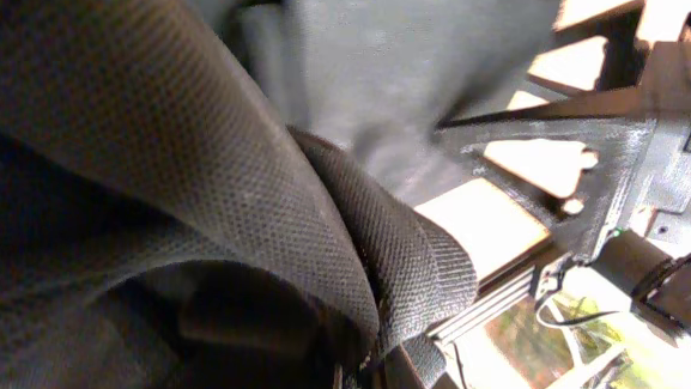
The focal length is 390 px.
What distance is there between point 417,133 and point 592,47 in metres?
0.111

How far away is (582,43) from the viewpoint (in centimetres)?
21.1

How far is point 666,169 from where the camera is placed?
0.419ft

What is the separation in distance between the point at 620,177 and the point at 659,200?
2.0 centimetres

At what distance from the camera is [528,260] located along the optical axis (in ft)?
1.351

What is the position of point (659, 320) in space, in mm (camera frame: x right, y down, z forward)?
(291, 117, 345)

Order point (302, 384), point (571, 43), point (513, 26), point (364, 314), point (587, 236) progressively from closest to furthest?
point (302, 384), point (364, 314), point (587, 236), point (513, 26), point (571, 43)

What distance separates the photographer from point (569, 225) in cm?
15.2

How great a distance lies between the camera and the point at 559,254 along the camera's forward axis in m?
0.418

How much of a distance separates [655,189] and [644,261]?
325mm

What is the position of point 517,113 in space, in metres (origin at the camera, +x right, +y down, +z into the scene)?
(0.068, -0.032, 0.151)

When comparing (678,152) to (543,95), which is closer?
(678,152)

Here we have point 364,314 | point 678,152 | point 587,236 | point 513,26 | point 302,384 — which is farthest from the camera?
point 513,26

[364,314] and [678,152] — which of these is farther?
[678,152]

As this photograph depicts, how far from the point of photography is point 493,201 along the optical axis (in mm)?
330

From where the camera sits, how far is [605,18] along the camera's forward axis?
19.6cm

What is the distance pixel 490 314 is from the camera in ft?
1.386

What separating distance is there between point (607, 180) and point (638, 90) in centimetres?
3.1

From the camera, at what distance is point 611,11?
0.635 ft

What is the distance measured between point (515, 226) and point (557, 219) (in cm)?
23.3

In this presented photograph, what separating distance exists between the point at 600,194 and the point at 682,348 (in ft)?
1.029

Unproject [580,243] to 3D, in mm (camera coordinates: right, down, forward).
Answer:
(95, 20, 152)

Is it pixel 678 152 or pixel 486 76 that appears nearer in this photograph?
pixel 678 152
